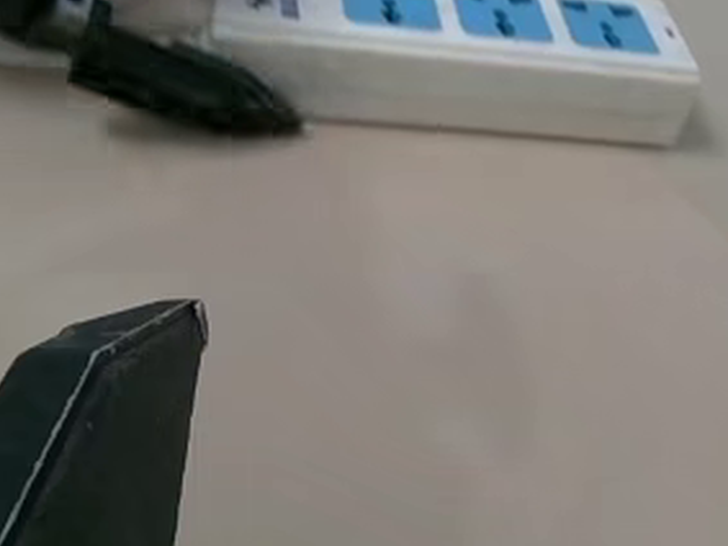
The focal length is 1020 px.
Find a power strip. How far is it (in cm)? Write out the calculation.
Position in the image: (366, 39)
Edge pixels: (212, 24), (697, 83)
Span in the image = sqrt((697 - 212)**2 + (83 - 24)**2) = 489 px
Actual span ~ 18.1 cm
Distance = focal length * actual span / span in the image = 1020 * 18.1 / 489 = 37.8 cm
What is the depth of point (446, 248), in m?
0.334
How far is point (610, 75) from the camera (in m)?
0.376
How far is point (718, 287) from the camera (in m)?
0.353
